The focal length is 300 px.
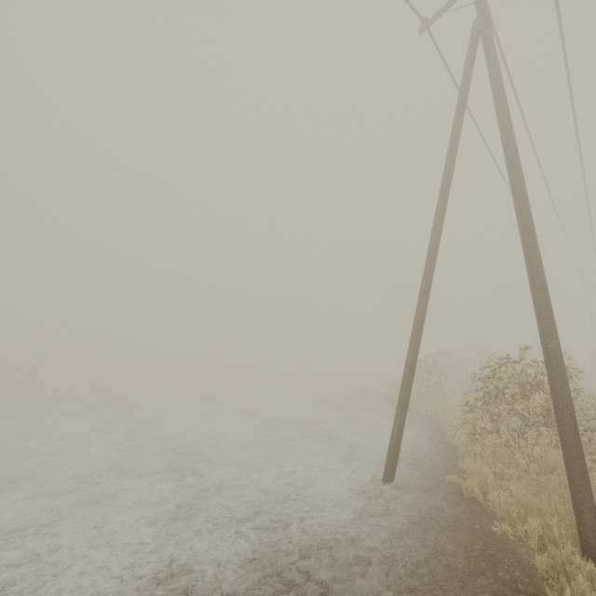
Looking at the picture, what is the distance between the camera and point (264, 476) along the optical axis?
318 inches

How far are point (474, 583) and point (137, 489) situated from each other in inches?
287

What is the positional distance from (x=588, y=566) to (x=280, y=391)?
21236 mm

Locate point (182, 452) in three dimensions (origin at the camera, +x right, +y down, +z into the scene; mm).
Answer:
(-3920, 5253, 10156)

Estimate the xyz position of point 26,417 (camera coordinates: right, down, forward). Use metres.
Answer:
(-14.08, 6.21, 15.46)

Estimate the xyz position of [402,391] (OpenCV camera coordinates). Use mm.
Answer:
(2571, 2297, 7312)

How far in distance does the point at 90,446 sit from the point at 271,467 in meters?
7.10

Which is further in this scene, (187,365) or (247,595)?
(187,365)

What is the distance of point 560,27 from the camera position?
26.6 ft

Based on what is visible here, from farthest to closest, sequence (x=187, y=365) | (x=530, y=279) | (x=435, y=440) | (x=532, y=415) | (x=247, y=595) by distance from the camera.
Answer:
(x=187, y=365) → (x=435, y=440) → (x=532, y=415) → (x=530, y=279) → (x=247, y=595)

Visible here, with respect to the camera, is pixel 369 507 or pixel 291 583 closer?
pixel 291 583

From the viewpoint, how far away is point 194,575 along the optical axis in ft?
14.8

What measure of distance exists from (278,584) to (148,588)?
1881 mm

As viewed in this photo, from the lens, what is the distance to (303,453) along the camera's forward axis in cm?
975

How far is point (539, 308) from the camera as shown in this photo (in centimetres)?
538

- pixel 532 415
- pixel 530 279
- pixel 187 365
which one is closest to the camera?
pixel 530 279

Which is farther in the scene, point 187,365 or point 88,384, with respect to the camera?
point 187,365

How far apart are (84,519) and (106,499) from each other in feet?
2.69
